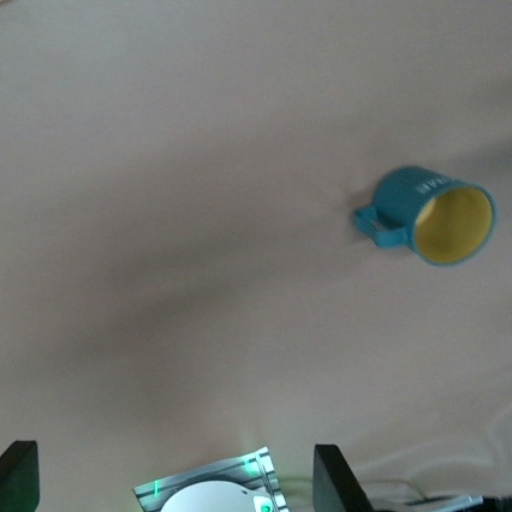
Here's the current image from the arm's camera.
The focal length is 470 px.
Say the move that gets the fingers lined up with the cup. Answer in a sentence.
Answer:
Depth aside, aligning with the cup needs a move of 19.8 cm right and 9.6 cm up.
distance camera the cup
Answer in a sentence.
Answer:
Relative to the camera, the cup sits at a depth of 42.5 cm.
